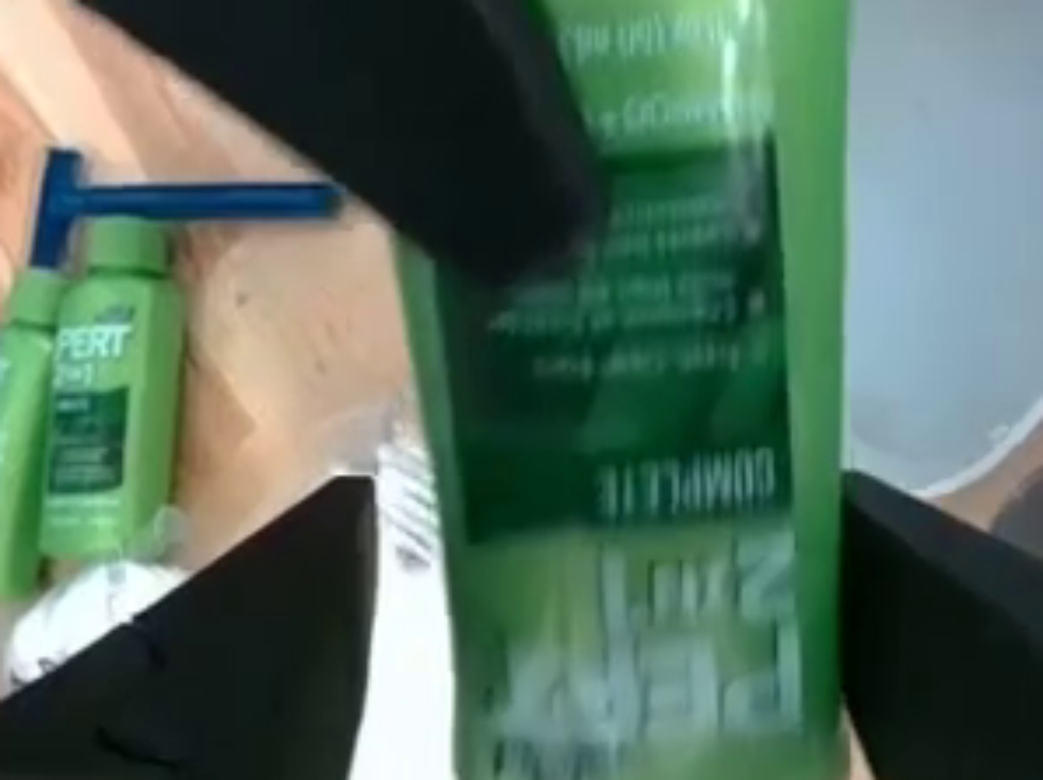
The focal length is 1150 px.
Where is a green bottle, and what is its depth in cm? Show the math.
Pixel: (113, 407)
Endpoints: (100, 557), (131, 222)
Apparent span = √((131 - 100)² + (557 - 222)²) = 336 px
True span ≈ 9.6 cm
Distance from the camera = focal length × true span / apparent span = 1150 × 9.6 / 336 = 32.9 cm
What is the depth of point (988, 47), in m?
0.243
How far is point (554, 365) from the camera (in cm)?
8.1
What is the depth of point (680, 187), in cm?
7.7
